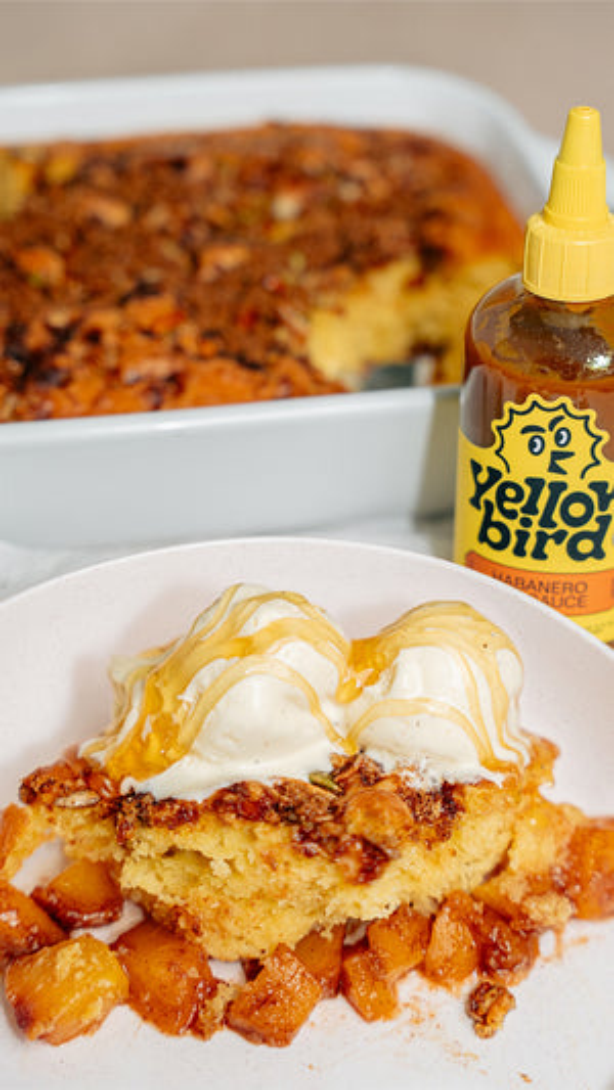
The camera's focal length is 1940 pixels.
**what is distance of the melting ice cream @ x=314, y=696 to the camera
(Unit: m) Tell me briefly.**
I'd say 0.475 metres.

**Looking at this photo, would you say the caramelized pineapple chunk @ x=164, y=976 is nearer to the camera than point x=217, y=393? (yes/no)**
yes

**Which is further into the scene, the scoop of vanilla ice cream @ x=230, y=698 or point x=17, y=407? Tell me briefly.**
Probably point x=17, y=407.

**How far from the camera would you say point x=19, y=890 is, in m? Tell me briefly.**
Approximately 0.495 metres.

**Based on this photo, what's the distance between the melting ice cream @ x=314, y=696 and the scoop of vanilla ice cream @ x=230, y=698, in m? Tell me briefly.**
They're about 0.022 metres apart.

**Estimate the distance between the camera and point x=211, y=886. (Unit: m) Tell me briefly.**
Looks like 0.482 metres.

